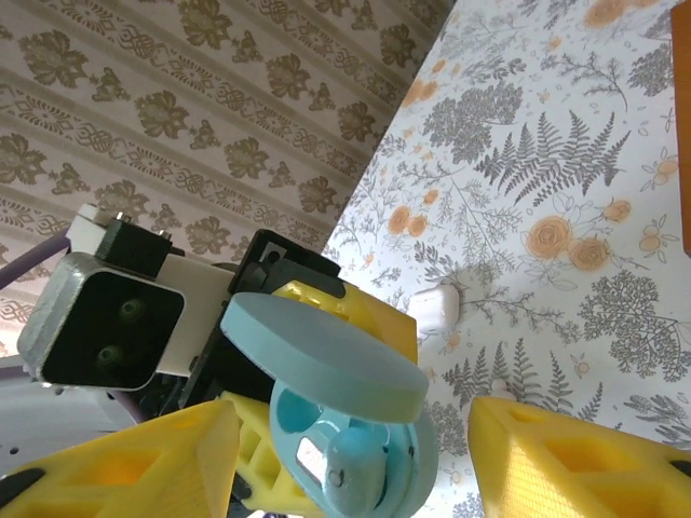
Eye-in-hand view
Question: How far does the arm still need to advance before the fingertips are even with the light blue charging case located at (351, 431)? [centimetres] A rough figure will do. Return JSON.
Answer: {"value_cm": 1}

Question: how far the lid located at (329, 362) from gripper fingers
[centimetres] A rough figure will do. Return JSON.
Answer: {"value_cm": 2}

